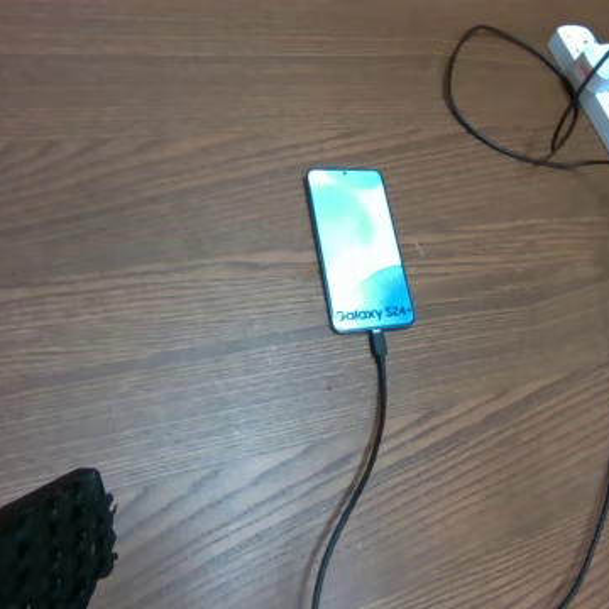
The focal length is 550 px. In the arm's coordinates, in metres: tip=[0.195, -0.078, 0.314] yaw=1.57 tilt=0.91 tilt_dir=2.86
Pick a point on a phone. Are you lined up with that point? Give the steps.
Phone: pixel (367, 293)
Spot straight below the gripper: (212, 529)
Offset right in the picture ~ 0.106 m
Offset up in the picture ~ 0.191 m
Picture right, in the arm's axes = (cos(yaw), sin(yaw)) = (cos(1.57), sin(1.57)) = (0.001, 1.000)
Picture up, in the arm's axes = (-sin(yaw), cos(yaw)) = (-1.000, 0.001)
Move = offset right * picture right + offset up * picture up = 0.106 * (0.001, 1.000) + 0.191 * (-1.000, 0.001) = (-0.191, 0.106) m
New position = tip + move = (0.195, -0.078) + (-0.191, 0.106) = (0.004, 0.028) m
Length of the move = sqrt((-0.191)**2 + 0.106**2) = 0.218 m
Lined up (within 0.02 m)? 0.218 >= 0.02, so no
